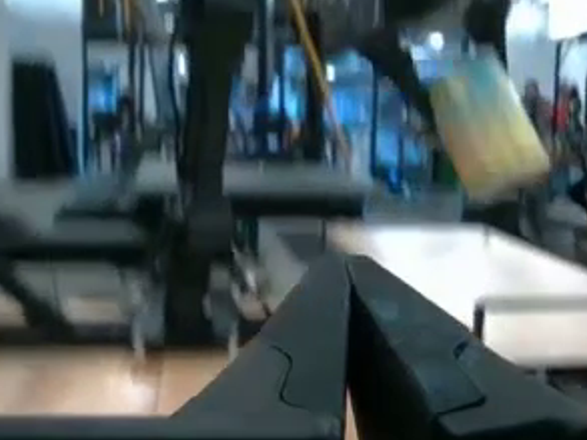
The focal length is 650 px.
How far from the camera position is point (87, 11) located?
4527mm

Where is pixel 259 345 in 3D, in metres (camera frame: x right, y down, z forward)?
(-0.004, 0.014, 0.074)

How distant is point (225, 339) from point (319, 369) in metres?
0.707

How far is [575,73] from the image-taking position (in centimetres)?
488.8

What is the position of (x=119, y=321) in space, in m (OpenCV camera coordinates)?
(-0.211, 0.121, 0.792)

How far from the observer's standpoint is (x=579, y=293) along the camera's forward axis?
508mm

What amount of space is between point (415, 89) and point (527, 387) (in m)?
0.457

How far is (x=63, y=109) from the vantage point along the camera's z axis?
464.9cm

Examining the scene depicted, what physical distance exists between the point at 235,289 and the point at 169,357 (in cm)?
15.3

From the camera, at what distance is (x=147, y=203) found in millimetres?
1194

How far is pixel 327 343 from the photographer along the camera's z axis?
74 millimetres

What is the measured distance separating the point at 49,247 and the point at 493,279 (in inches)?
30.49

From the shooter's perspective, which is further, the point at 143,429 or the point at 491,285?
the point at 491,285

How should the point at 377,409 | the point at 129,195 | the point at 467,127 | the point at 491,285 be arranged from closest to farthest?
the point at 377,409, the point at 467,127, the point at 491,285, the point at 129,195

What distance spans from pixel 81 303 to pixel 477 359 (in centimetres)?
86.0

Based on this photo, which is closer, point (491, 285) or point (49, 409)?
point (491, 285)

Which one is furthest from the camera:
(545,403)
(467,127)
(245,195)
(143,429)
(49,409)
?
(245,195)

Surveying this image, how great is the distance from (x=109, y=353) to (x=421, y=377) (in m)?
0.724

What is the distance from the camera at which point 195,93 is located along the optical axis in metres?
0.690

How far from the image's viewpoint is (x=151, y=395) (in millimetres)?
641

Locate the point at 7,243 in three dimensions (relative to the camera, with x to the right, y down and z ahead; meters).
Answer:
(-0.468, 0.037, 1.058)

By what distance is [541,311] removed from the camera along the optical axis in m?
0.444

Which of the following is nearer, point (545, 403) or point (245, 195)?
point (545, 403)
